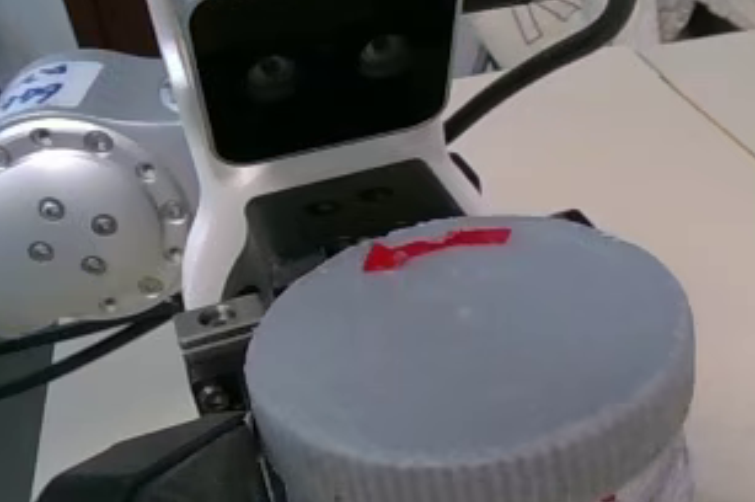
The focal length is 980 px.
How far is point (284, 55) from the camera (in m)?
0.152
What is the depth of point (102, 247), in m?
0.236
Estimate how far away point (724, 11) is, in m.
1.194
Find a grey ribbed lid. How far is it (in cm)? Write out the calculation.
Position in the image: (485, 387)
Edges: (247, 375), (692, 375)
Apparent size = 692 - 247 = 445 px
True size ~ 4.9 cm
Distance from the camera = focal length * true size / apparent size = 980 * 4.9 / 445 = 10.8 cm
